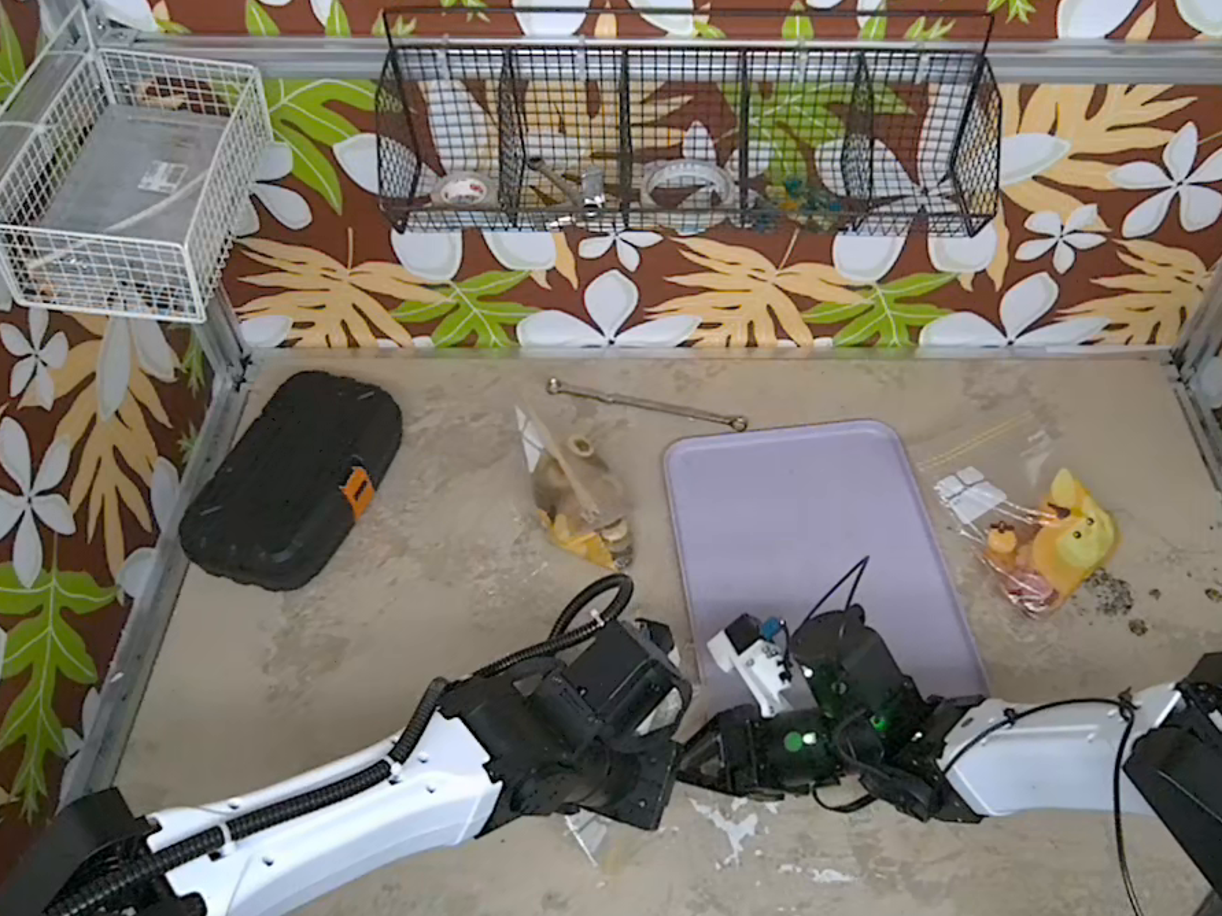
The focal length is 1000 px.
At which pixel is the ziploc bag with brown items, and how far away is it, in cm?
(578, 494), 91.9 cm
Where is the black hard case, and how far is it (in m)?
(306, 465), 1.048 m
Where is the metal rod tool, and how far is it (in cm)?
(557, 386), 120.0 cm
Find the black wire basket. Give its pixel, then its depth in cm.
(631, 122), 99.0 cm
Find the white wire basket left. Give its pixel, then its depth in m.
(121, 181), 0.871 m
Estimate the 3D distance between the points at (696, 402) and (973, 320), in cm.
35.9
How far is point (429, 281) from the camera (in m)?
1.198
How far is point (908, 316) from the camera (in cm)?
123.2
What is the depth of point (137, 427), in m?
1.065
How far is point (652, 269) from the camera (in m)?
1.175
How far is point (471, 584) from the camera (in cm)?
103.0
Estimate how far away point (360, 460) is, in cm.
105.8
